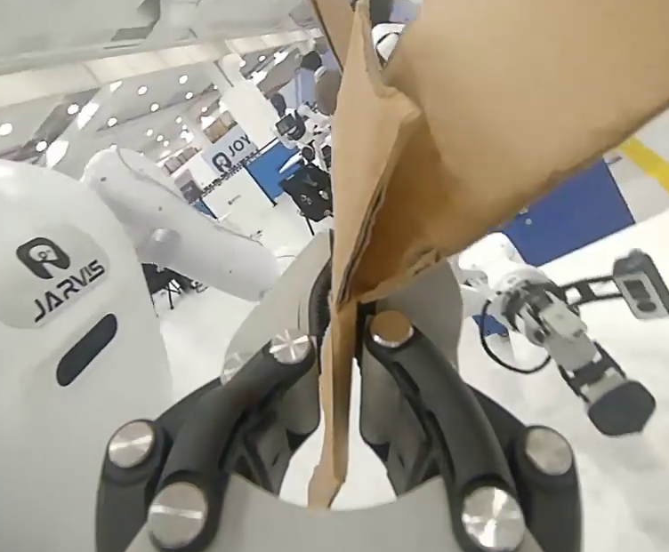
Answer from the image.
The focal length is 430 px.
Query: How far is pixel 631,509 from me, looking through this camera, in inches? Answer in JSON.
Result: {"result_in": 16.4}
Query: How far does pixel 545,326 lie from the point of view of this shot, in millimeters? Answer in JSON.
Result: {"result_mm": 434}
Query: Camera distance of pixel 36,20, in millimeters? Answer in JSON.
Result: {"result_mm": 3753}
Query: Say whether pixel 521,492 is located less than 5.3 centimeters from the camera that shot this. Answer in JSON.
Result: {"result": false}
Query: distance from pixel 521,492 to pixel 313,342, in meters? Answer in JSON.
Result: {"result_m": 0.044}
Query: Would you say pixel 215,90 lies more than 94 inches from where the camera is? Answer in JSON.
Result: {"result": true}
